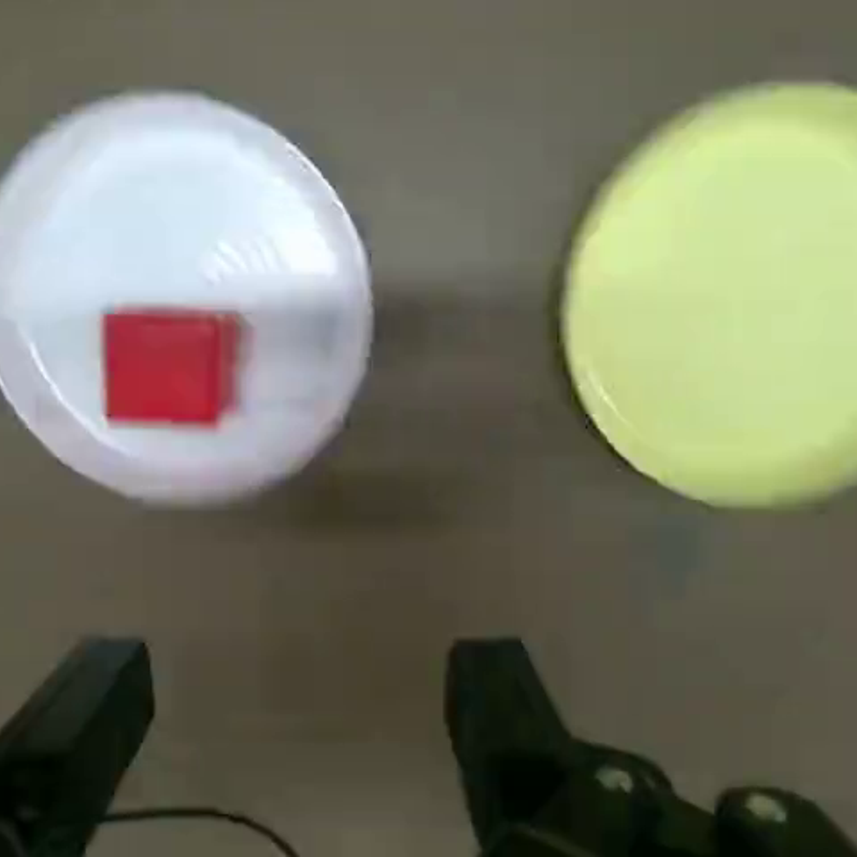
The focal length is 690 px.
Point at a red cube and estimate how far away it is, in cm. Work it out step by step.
Location: (170, 357)
Edge pixels: (104, 363), (234, 370)
Apparent size = √((234 − 104)² + (370 − 363)²) = 130 px
Physical size ≈ 5.5 cm
Depth = focal length × physical size / apparent size = 690 × 5.5 / 130 = 29.2 cm
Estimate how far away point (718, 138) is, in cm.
30.6
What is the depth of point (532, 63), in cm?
30.7
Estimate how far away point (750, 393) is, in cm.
33.0
